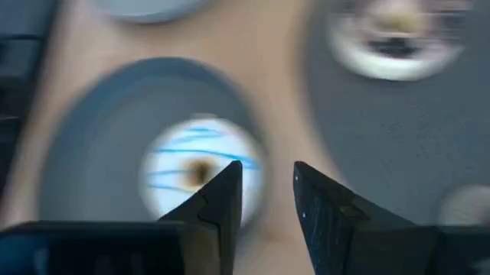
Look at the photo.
Measured left/right from the fingertips, the white donut at (203, 142) sits 4 centimetres to the left.
Along the gripper's pointing direction, the white donut at (203, 142) lies ahead of the fingertips by 7 centimetres.
